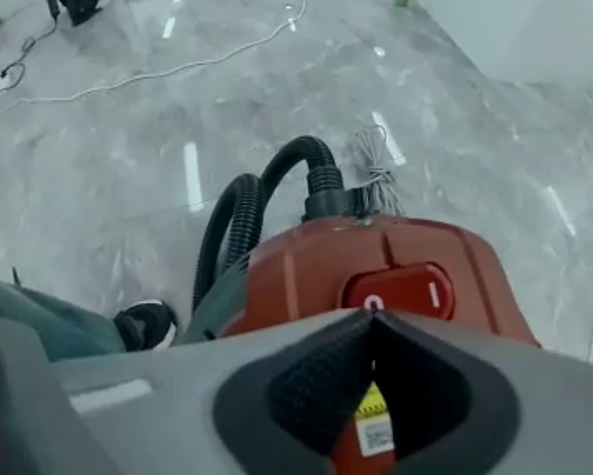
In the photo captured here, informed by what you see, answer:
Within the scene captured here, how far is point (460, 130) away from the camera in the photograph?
64.9 cm

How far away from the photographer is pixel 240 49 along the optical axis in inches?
30.17

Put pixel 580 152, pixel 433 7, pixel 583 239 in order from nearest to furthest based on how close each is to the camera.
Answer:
pixel 583 239 < pixel 580 152 < pixel 433 7

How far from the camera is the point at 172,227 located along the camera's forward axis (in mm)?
596

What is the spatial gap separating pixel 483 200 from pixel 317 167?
0.563 meters

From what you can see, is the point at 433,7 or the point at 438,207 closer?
the point at 438,207

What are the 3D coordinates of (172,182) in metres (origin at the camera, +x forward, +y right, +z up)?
(0.628, -0.316, 0.126)

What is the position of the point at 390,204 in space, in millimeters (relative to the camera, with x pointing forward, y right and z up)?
(577, 226, 78)

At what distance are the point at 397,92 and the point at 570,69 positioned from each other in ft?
3.923

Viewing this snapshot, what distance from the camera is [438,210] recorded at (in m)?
0.578

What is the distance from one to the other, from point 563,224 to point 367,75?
884 mm

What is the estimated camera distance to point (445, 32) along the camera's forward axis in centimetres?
82.5

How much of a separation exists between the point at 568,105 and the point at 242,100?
1640mm

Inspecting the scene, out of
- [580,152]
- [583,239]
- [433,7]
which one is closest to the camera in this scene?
[583,239]

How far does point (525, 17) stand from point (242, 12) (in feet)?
3.833

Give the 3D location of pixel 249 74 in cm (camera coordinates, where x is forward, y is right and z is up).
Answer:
(72.8, -18.2, 51.3)

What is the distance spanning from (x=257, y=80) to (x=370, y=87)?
1.225ft

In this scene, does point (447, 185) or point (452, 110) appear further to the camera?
point (452, 110)

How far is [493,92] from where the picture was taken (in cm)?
70.5

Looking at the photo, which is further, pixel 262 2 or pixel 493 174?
pixel 262 2

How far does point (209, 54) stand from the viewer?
2.499 ft

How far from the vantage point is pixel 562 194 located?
56.9 centimetres

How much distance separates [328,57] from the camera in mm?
749
